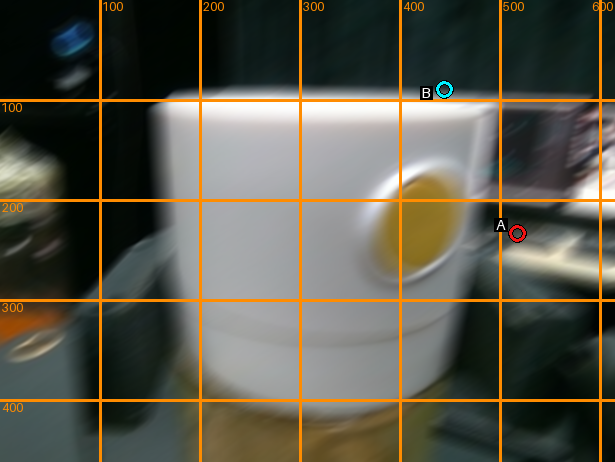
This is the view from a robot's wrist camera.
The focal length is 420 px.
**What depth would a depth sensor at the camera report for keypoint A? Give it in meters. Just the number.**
1.67

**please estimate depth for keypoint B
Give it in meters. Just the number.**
2.00

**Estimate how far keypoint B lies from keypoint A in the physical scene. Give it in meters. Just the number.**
0.76

